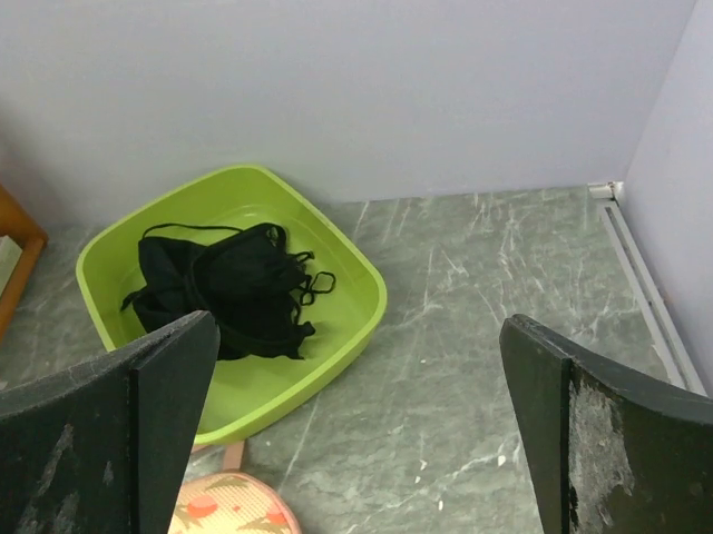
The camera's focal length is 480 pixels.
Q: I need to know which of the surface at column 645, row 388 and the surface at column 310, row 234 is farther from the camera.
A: the surface at column 310, row 234
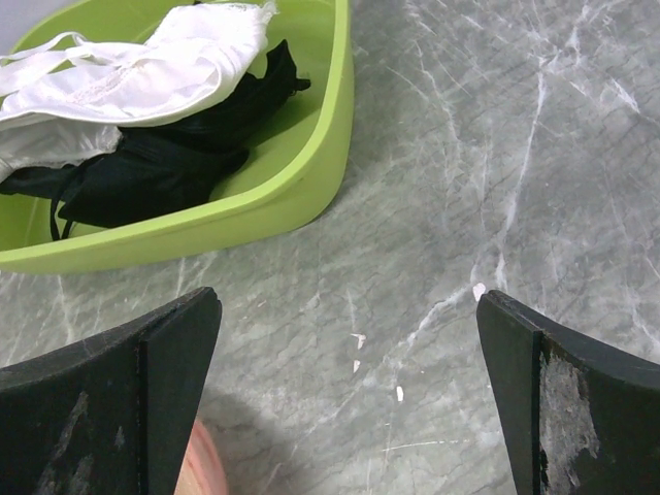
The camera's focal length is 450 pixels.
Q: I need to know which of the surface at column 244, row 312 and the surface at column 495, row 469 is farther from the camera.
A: the surface at column 244, row 312
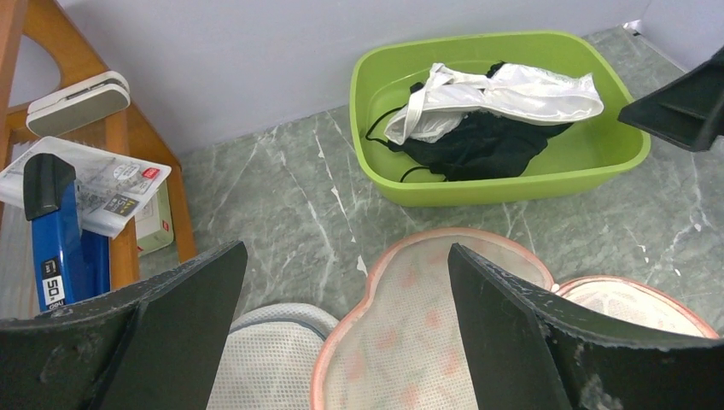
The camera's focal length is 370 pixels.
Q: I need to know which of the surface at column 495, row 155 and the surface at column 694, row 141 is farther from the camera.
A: the surface at column 495, row 155
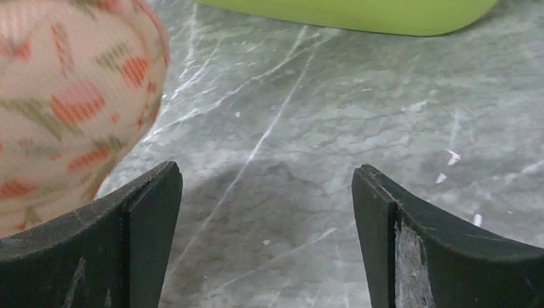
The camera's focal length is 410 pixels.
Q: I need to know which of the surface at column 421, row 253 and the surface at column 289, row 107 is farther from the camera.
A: the surface at column 289, row 107
